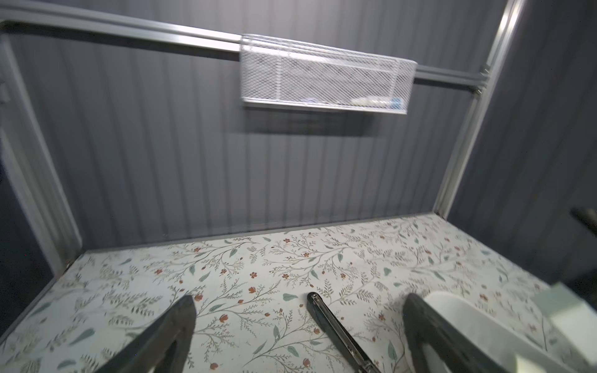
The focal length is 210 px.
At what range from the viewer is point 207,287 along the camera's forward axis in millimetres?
449

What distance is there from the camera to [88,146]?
466 mm

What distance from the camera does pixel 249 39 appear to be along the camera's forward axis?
377mm

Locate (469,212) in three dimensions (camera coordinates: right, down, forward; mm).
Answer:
(629, 89, 769)

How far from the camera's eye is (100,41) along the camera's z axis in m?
0.410

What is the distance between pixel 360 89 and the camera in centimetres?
46.4

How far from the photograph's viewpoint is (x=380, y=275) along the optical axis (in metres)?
0.516

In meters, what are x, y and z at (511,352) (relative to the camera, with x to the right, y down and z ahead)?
(0.346, 0.252, 0.340)

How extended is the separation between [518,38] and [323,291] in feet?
2.868

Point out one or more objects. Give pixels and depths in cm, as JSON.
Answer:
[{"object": "stapler", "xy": [333, 329], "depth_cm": 36.2}]

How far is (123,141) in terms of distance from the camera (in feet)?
1.580

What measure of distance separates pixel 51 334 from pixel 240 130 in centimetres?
49.0

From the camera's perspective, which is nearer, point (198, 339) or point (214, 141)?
point (198, 339)

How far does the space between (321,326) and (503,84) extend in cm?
85.1

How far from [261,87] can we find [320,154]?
28.4 centimetres

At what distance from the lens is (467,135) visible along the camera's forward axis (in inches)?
29.57

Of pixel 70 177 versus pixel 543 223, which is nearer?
pixel 70 177

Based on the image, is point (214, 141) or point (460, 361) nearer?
point (460, 361)
